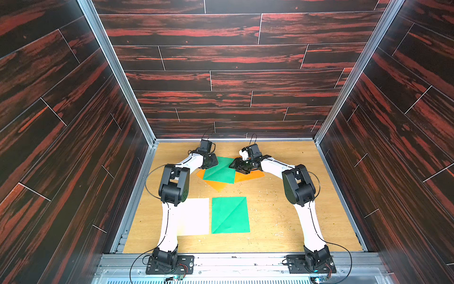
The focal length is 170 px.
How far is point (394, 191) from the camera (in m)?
0.69
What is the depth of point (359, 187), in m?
0.87
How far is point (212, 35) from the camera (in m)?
0.75
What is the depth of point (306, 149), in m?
1.19
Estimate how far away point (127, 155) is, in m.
0.97
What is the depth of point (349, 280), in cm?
69.7
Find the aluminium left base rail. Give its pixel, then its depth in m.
(118, 246), 0.823 m
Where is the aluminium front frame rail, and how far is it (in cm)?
(112, 268), 74.2 cm
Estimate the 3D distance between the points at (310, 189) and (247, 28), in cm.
70.3
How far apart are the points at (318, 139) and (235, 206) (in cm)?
79.0
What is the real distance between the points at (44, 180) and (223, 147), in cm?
86.1
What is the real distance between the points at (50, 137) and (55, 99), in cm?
12.2
